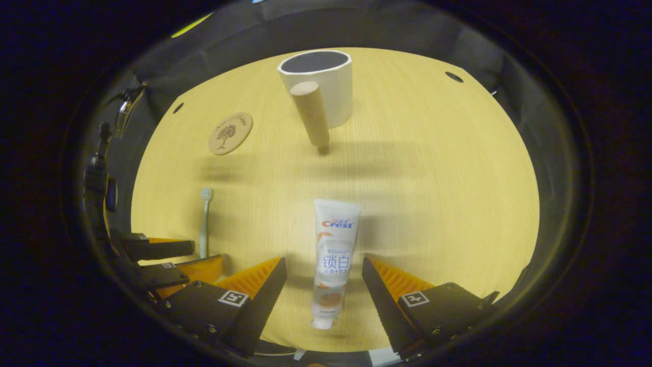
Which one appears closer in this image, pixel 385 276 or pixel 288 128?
pixel 385 276

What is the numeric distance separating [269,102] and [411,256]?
1.059ft

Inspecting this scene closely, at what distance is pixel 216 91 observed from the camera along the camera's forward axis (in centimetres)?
28.4

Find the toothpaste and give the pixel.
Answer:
(332, 260)

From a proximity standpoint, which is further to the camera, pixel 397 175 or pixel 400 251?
pixel 397 175

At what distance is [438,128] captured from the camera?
0.178 meters

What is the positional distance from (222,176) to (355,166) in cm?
18.3

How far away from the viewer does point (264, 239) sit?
0.172 m

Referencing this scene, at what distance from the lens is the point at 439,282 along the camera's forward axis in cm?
12.8

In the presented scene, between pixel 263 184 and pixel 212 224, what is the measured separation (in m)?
0.105

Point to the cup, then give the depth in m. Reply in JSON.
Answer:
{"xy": [323, 83], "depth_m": 0.121}

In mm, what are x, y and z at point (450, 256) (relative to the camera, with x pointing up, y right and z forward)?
(-91, 146, 135)

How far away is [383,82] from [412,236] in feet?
0.894

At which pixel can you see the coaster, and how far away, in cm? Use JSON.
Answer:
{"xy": [230, 133], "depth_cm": 21.8}

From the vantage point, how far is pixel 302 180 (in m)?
0.185

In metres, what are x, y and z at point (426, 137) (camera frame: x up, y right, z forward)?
(0.075, 0.132, 0.176)

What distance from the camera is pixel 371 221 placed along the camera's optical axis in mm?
161

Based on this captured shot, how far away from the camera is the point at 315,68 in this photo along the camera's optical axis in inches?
5.66

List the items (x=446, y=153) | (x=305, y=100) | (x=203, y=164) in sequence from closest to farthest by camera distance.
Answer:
(x=305, y=100), (x=446, y=153), (x=203, y=164)

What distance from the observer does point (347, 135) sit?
192 mm
